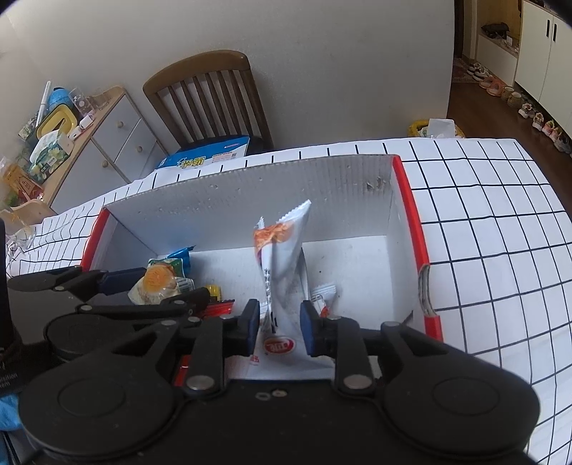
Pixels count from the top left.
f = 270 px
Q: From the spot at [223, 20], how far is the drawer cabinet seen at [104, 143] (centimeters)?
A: My estimate is 56.6 centimeters.
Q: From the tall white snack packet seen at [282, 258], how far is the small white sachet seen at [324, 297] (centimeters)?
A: My estimate is 6.6 centimeters.
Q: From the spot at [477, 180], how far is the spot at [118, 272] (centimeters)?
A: My estimate is 39.5 centimeters.
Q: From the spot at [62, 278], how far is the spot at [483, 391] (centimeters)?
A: My estimate is 24.0 centimeters.
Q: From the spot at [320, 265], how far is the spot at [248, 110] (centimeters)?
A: My estimate is 80.5 centimeters.
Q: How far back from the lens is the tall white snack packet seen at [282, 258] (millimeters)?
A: Maybe 167 millimeters.
